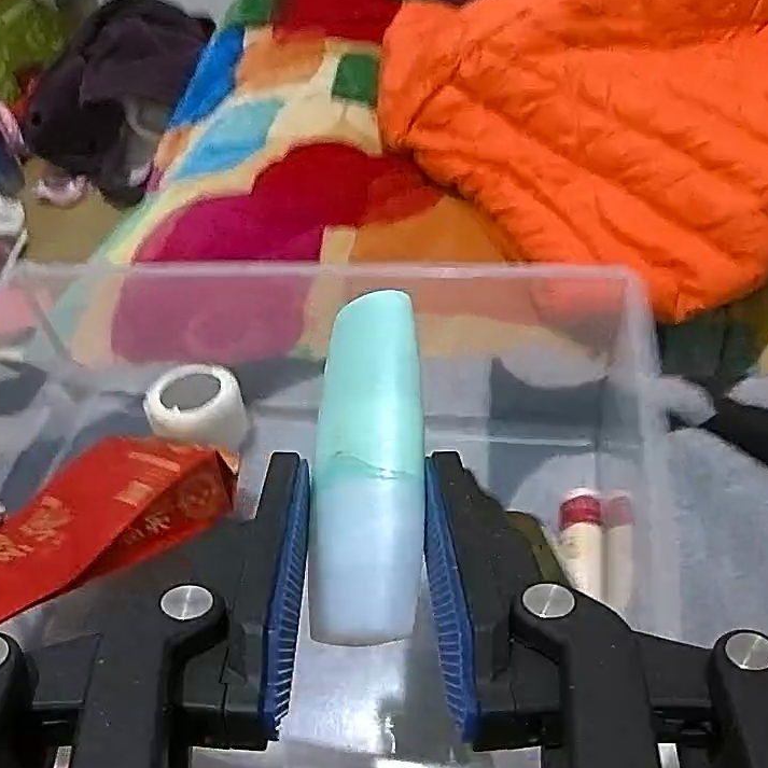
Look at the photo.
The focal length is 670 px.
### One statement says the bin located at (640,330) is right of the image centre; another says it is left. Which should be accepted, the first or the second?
The first.

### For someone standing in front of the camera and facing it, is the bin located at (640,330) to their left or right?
Left.

